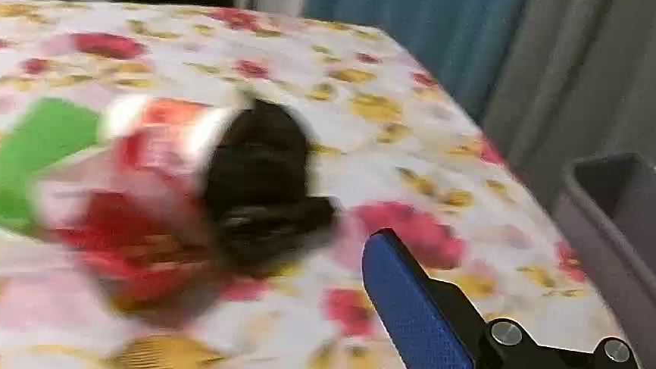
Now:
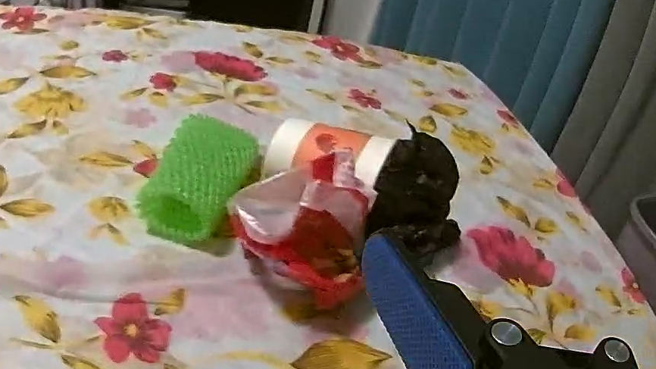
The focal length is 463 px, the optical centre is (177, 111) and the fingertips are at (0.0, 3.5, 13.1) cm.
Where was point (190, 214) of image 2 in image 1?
[17, 200]
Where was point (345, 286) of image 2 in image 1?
[159, 275]
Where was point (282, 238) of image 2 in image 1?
[79, 223]
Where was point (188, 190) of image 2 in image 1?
[17, 176]
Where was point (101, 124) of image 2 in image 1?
out of view
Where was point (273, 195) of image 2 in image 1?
[77, 178]
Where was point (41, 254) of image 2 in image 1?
out of view
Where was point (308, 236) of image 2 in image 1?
[111, 221]
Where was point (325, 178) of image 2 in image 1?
[130, 157]
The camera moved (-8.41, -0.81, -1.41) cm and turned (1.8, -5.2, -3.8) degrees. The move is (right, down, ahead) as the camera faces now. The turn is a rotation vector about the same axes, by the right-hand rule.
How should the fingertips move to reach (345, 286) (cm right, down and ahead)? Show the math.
Same point in image 1: (159, 275)
Lens distortion: too large to triangulate
Estimated depth ~ 22.3 cm
Right of the camera ~ 9.0 cm
Down from the camera ~ 9.3 cm
From the fingertips = (right, down, depth) - fingertips = (9.0, 9.3, 22.3) - (0.0, 3.5, 13.1) = (9.0, 5.8, 9.2) cm
Is that point where the fingertips would close? no
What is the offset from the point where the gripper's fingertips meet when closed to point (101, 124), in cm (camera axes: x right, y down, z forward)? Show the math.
Same point in image 1: out of view, so can't triangulate
Estimated depth ~ 39.0 cm
Right of the camera = (x - centre x) * depth / focal length = (101 - 177) * 39.0 / 463 = -6.4 cm
Down from the camera = (y - centre y) * depth / focal length = (124 - 111) * 39.0 / 463 = 1.1 cm
From the fingertips = (right, down, depth) - fingertips = (-6.4, 1.1, 39.0) - (0.0, 3.5, 13.1) = (-6.4, -2.4, 25.9) cm
Is that point where the fingertips would close? no
